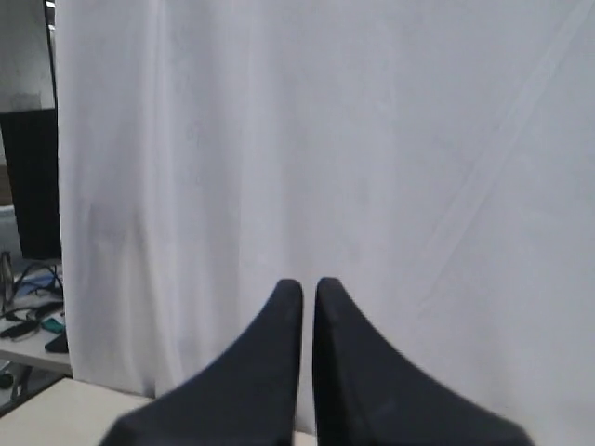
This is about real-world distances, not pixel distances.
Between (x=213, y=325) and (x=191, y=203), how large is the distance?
0.220m

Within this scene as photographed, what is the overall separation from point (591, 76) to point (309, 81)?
1.189ft

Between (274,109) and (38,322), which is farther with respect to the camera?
(38,322)

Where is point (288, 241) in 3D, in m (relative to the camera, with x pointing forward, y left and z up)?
(0.734, 0.013, -0.058)

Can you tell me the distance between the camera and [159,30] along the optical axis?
752 millimetres

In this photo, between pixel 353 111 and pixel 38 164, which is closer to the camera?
pixel 353 111

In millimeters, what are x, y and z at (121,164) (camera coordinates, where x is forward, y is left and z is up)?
(808, 307, 71)

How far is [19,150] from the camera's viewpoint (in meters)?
1.248

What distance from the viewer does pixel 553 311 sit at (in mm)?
602

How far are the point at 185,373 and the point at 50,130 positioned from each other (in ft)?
2.613

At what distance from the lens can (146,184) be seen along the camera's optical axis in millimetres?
793

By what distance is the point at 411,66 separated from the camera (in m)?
0.631

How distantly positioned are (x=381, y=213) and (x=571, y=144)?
253mm

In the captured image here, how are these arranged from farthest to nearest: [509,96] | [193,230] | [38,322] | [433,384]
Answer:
[38,322]
[193,230]
[509,96]
[433,384]

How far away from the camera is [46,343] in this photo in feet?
3.613

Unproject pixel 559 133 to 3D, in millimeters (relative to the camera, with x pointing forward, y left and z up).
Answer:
(577, -327, 90)

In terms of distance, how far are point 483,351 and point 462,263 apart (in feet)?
0.413

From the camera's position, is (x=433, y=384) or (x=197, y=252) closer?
(x=433, y=384)

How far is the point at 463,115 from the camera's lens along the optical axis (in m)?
0.616

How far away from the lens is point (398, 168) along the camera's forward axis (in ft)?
2.166

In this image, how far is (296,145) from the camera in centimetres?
71.3

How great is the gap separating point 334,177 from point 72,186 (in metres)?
0.490

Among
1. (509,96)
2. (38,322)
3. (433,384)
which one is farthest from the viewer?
(38,322)
